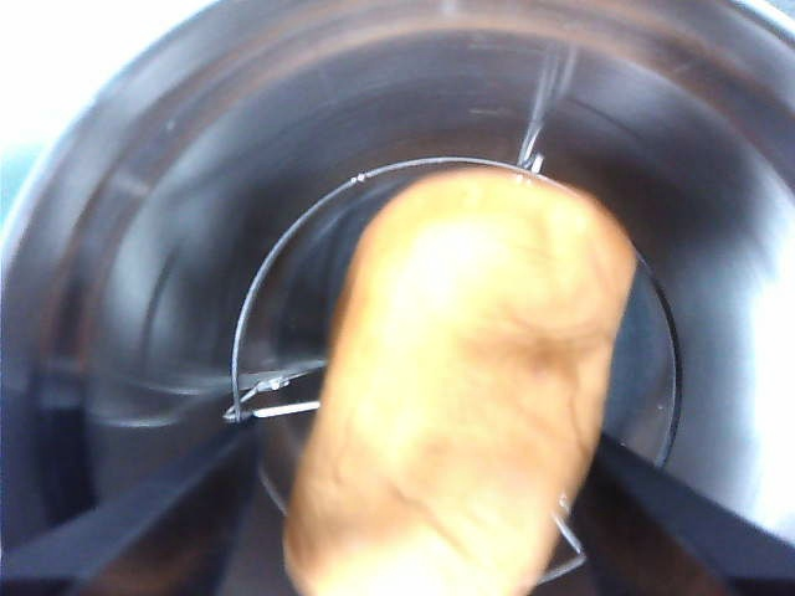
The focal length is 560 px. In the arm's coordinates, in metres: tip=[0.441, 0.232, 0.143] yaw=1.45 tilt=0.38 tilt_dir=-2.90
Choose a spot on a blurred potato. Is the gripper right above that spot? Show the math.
Blurred potato: pixel (458, 384)
Going straight down, the gripper lands at: (411, 430)
Error right in the picture ~ 0.012 m
Error up in the picture ~ 0.016 m
Picture right, in the arm's axes = (cos(yaw), sin(yaw)) = (cos(1.45), sin(1.45)) = (0.121, 0.993)
Picture up, in the arm's axes = (-sin(yaw), cos(yaw)) = (-0.993, 0.121)
Move = error right * picture right + error up * picture up = 0.012 * (0.121, 0.993) + 0.016 * (-0.993, 0.121) = (-0.014, 0.014) m
Target = tip + move = (0.441, 0.232) + (-0.014, 0.014) = (0.427, 0.246) m
Distance to move = sqrt((-0.014)**2 + 0.014**2) = 0.01980 m
Lined up (within 0.02 m)? 0.01980 < 0.02, so yes
